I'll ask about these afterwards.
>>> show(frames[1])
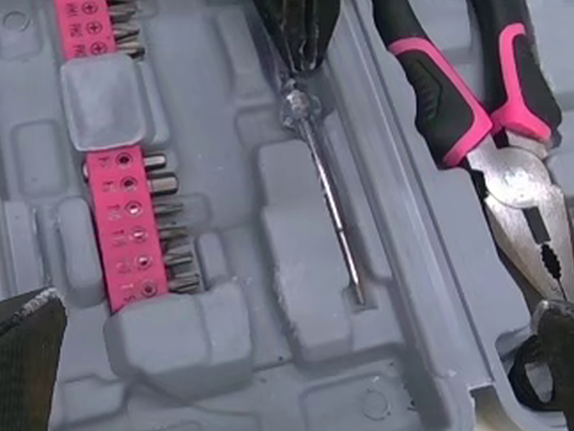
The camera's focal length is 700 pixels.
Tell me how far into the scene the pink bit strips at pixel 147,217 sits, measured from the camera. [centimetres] about 19.3cm
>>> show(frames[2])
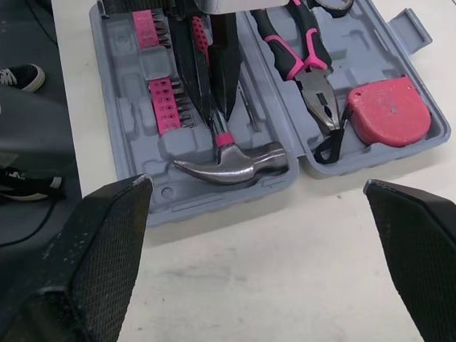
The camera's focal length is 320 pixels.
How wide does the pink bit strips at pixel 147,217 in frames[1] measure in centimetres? about 1.6cm
